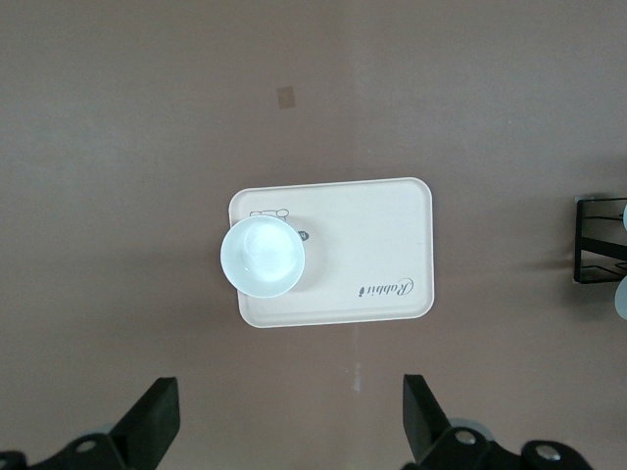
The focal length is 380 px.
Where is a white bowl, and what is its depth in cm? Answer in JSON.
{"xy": [262, 254], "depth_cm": 57.4}
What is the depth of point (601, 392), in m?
0.621
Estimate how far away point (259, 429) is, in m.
0.637
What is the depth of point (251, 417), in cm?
63.3
